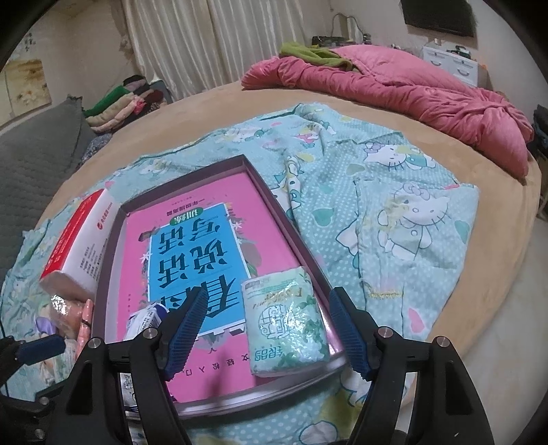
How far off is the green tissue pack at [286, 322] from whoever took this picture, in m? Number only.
0.127
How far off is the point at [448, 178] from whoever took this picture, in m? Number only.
0.225
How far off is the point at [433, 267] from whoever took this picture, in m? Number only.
0.155
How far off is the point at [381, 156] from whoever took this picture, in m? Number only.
0.281
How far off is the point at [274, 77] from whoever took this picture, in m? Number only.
0.762
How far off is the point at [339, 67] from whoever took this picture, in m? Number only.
0.641
